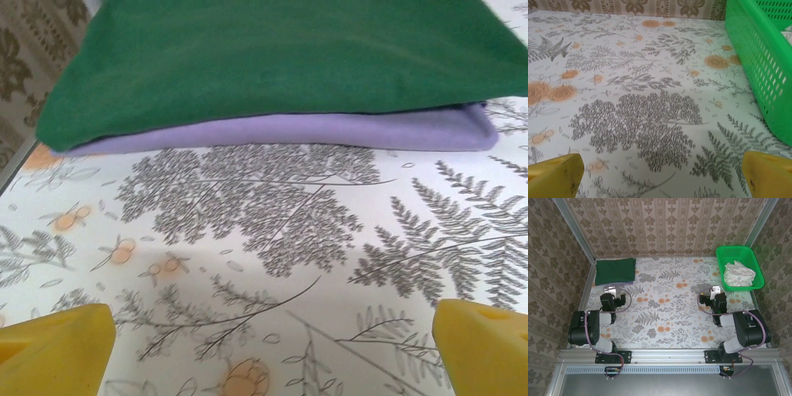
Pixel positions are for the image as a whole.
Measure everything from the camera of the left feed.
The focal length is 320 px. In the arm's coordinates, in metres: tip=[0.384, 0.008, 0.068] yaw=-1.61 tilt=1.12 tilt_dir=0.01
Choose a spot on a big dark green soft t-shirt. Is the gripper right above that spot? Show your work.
Big dark green soft t-shirt: at (264, 57)
Spot straight below the gripper: (286, 356)
Gap right in the image ≈ -0.002 m
Gap up in the image ≈ 0.136 m
Image right, in the arm's axes = (cos(yaw), sin(yaw)) = (cos(-1.61), sin(-1.61)) = (-0.039, -0.999)
Image up, in the arm's axes = (-sin(yaw), cos(yaw)) = (0.999, -0.039)
Move = gap right * image right + gap up * image up = -0.002 * (-0.039, -0.999) + 0.136 * (0.999, -0.039) = (0.136, -0.003) m
New position = tip + move = (0.384, 0.008) + (0.136, -0.003) = (0.520, 0.005) m
Length of the move = sqrt(0.136^2 + (-0.003)^2) = 0.136 m
Lined up (within 0.02 m)? 0.136 >= 0.02, so no
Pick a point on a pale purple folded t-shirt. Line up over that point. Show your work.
Pale purple folded t-shirt: at (330, 130)
Spot straight below the gripper: (286, 356)
Gap right in the image ≈ 0.032 m
Gap up in the image ≈ 0.112 m
Image right, in the arm's axes = (cos(yaw), sin(yaw)) = (cos(-1.61), sin(-1.61)) = (-0.039, -0.999)
Image up, in the arm's axes = (-sin(yaw), cos(yaw)) = (0.999, -0.039)
Move = gap right * image right + gap up * image up = 0.032 * (-0.039, -0.999) + 0.112 * (0.999, -0.039) = (0.111, -0.036) m
New position = tip + move = (0.384, 0.008) + (0.111, -0.036) = (0.495, -0.028) m
Length of the move = sqrt(0.111^2 + (-0.036)^2) = 0.117 m
Lined up before moving (within 0.02 m)? 0.117 >= 0.02, so no
